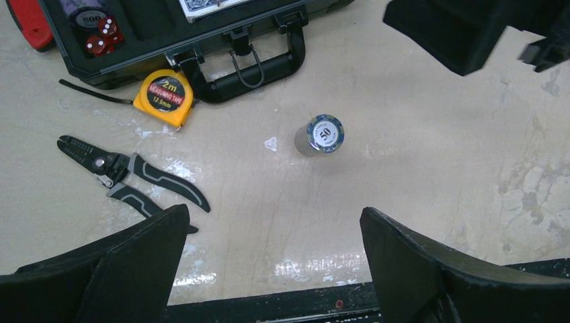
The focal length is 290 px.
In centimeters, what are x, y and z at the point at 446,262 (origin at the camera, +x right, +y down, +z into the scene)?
(4.3, 2.7, 7.7)

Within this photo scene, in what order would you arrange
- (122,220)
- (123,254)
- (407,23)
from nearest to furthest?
(123,254) → (407,23) → (122,220)

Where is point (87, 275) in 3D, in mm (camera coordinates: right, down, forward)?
(-50, 28, 72)

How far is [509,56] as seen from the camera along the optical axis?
41.0 cm

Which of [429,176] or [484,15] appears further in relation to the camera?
[429,176]

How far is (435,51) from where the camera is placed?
6.42 inches

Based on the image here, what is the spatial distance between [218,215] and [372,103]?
0.239 metres

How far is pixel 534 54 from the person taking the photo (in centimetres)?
14.8

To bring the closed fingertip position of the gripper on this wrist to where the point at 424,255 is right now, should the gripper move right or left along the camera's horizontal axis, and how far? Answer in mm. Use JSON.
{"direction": "right", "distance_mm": 46}

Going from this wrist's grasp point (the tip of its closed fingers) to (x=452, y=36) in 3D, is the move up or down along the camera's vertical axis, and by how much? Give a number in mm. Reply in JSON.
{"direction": "up", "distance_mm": 94}

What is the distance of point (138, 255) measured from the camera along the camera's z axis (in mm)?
97

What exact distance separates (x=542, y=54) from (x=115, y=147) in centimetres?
37.2

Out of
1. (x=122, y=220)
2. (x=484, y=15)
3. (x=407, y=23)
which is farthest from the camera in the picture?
(x=122, y=220)

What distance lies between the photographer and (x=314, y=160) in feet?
1.185

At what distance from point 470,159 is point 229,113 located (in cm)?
32.8

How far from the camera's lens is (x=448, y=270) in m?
0.070

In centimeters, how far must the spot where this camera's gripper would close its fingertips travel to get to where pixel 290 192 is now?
20.7

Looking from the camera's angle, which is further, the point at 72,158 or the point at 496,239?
the point at 496,239

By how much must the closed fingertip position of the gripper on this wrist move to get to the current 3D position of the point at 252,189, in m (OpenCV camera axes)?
(-0.036, 0.007, 0.199)

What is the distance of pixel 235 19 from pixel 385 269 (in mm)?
279

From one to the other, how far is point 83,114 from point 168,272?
0.286 meters

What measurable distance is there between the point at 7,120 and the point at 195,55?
218 millimetres

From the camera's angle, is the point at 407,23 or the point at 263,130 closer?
the point at 407,23

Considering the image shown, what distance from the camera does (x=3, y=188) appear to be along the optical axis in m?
0.306

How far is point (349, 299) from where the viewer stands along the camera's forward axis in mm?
362

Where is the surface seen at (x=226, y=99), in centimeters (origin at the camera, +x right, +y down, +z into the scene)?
(-7.1, -7.3, 33.5)

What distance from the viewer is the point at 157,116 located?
0.315 metres
